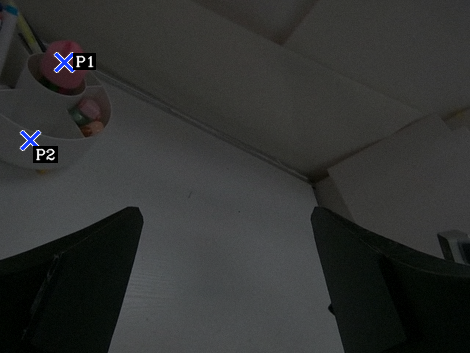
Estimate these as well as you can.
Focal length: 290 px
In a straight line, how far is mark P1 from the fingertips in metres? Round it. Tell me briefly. approx 0.28 metres
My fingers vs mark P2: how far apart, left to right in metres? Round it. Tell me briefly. Approximately 0.22 metres left.
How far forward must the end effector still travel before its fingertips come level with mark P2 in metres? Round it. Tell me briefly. That'd be 0.15 metres.
